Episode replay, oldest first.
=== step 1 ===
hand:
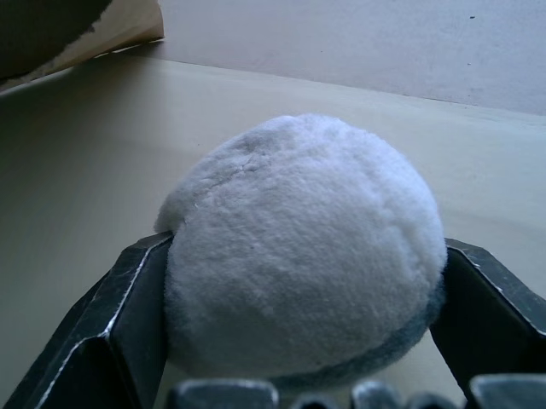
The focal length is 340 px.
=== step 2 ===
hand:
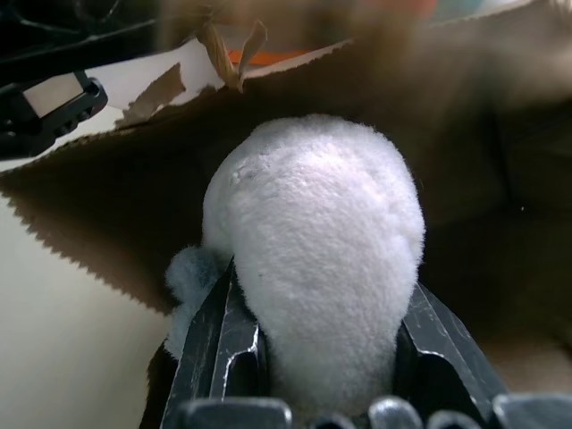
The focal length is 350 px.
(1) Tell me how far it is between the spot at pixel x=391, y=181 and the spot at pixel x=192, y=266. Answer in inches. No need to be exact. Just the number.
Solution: 2
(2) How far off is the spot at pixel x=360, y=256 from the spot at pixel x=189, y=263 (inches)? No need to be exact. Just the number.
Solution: 2
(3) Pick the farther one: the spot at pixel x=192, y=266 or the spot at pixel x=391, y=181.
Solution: spot at pixel x=192, y=266
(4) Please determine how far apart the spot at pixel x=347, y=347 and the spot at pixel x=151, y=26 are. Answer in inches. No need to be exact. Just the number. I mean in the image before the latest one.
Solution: 8
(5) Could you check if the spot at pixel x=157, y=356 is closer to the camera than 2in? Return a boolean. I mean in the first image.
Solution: false
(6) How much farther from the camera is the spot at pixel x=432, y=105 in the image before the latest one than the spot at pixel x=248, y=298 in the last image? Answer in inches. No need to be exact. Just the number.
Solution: 4
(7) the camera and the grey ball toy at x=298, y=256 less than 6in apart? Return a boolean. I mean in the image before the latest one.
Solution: true
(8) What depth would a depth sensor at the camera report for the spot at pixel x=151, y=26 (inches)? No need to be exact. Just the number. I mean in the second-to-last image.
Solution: 8
